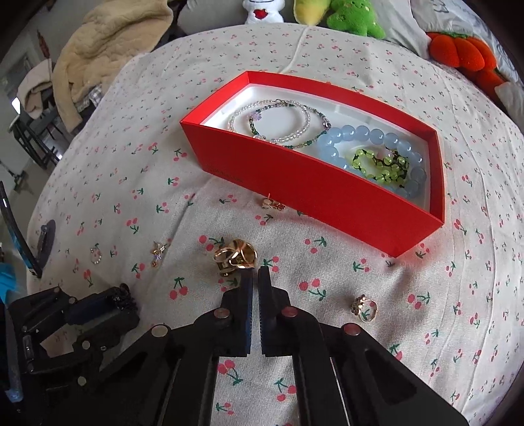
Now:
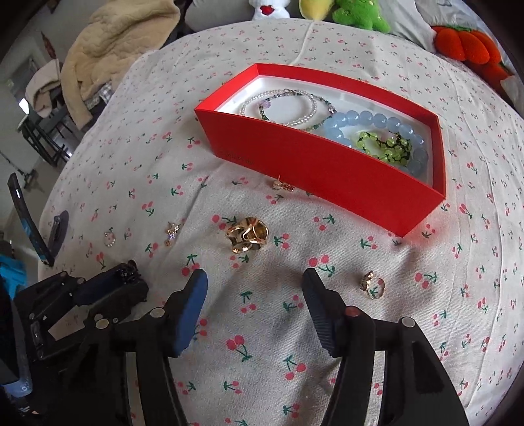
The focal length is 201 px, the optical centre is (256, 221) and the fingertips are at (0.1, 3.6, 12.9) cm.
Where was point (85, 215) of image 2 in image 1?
[71, 228]
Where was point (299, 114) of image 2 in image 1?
[291, 128]
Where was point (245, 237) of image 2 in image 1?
[232, 262]
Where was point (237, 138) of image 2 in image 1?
[225, 154]
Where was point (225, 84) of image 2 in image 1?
[214, 93]
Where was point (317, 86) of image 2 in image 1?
[310, 96]
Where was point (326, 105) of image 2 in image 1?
[320, 118]
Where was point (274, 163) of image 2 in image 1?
[264, 180]
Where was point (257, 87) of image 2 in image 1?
[248, 97]
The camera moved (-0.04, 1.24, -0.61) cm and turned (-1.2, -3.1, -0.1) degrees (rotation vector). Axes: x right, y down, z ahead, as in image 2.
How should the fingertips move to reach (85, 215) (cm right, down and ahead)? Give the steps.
In image 1: (71, 228)
Lens distortion: too large to triangulate
Estimated depth ≈ 19.0 cm
Right of the camera ≈ -21.9 cm
Down from the camera ≈ -0.7 cm
From the fingertips = (right, down, depth) - fingertips = (-21.9, -0.7, 19.0) - (0.1, 3.6, 12.9) = (-22.0, -4.3, 6.1) cm
Would closing now pinch that exact spot? no
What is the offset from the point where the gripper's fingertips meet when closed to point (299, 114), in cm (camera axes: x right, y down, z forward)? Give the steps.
In image 1: (291, 128)
Lens distortion: too large to triangulate
Estimated depth ≈ 14.2 cm
Right of the camera ≈ 3.5 cm
Down from the camera ≈ -8.5 cm
From the fingertips = (right, down, depth) - fingertips = (3.5, -8.5, 14.2) - (0.1, 3.6, 12.9) = (3.4, -12.1, 1.3) cm
Would closing now pinch that exact spot? no
